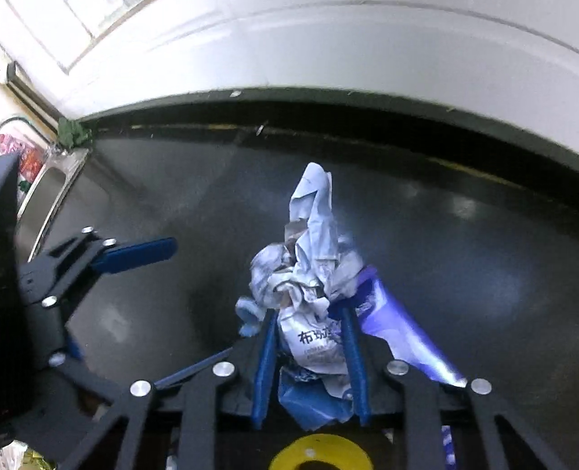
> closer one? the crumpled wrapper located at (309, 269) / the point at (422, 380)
The point at (422, 380).
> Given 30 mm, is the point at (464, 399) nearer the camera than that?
No.
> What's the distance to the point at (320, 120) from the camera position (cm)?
Roughly 20.6 cm.
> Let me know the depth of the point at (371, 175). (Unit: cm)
Roughly 18.9 cm.
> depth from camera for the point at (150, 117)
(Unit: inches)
Roughly 13.1 in.
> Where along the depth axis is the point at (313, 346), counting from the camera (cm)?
Roughly 9.8 cm.
